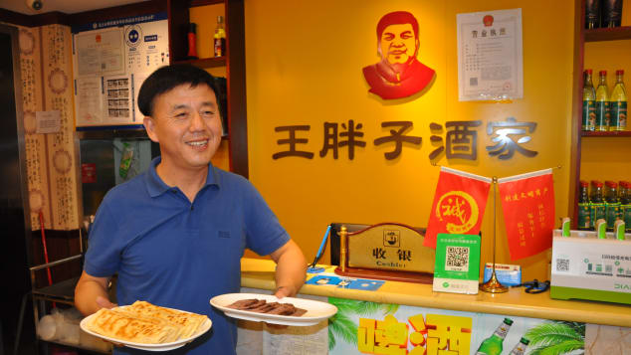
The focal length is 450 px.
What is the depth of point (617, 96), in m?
2.734
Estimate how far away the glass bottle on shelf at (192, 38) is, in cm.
370.7
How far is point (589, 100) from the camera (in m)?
2.736
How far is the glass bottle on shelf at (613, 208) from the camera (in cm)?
276.2
